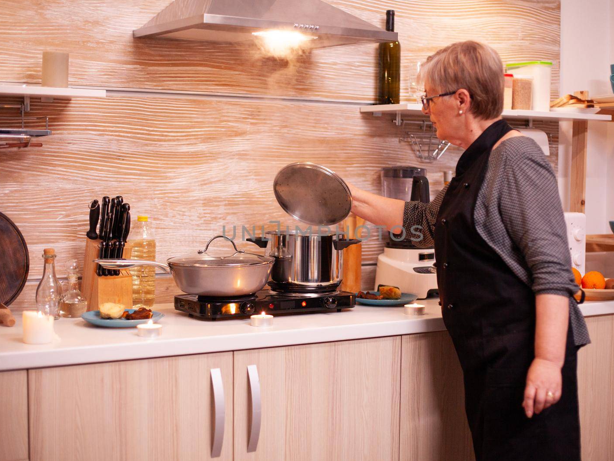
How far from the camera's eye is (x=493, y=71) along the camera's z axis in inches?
66.3

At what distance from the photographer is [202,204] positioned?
2.23 m

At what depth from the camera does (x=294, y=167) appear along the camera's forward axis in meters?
1.99

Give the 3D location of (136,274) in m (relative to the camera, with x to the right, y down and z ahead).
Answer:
(-0.52, 0.14, 2.06)

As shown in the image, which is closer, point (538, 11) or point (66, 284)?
point (66, 284)

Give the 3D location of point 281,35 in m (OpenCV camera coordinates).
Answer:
(-0.08, -0.62, 2.14)

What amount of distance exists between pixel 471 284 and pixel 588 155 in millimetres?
1551

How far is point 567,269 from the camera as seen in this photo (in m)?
1.52

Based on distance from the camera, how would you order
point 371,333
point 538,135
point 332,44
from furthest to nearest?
point 538,135, point 332,44, point 371,333

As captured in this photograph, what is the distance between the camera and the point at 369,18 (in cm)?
244

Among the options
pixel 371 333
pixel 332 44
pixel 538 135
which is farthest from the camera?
pixel 538 135

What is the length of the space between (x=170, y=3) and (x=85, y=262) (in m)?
0.84

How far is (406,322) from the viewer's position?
1.91m

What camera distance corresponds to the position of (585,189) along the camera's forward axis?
290 centimetres

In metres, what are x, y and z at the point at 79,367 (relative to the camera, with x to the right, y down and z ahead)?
(-0.53, 0.32, 1.56)

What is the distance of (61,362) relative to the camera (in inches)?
60.6

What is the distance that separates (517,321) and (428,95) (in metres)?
0.64

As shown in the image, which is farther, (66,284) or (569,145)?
(569,145)

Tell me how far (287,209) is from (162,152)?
0.44m

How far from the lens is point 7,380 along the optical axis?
1509mm

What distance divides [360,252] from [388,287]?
0.21 metres

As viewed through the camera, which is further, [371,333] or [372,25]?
[372,25]

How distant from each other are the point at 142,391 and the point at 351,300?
696 mm
